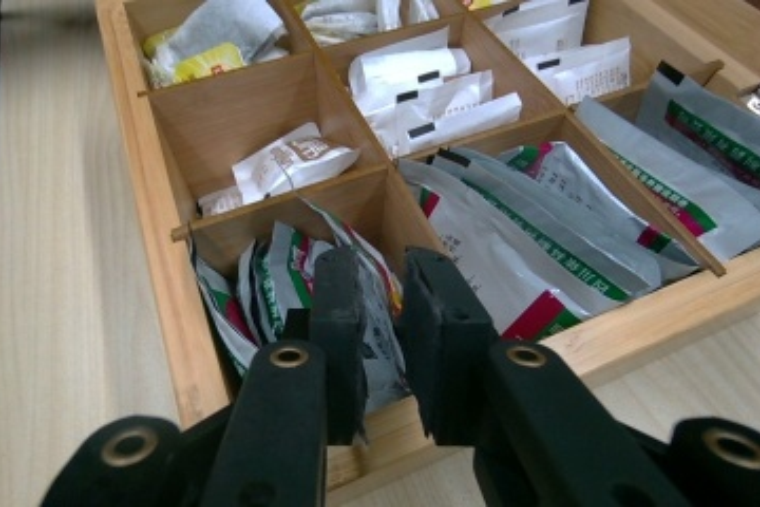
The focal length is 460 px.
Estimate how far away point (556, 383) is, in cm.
6.2
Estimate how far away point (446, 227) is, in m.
0.15
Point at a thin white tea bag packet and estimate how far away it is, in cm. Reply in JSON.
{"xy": [716, 216], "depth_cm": 14.0}
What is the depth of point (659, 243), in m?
0.14
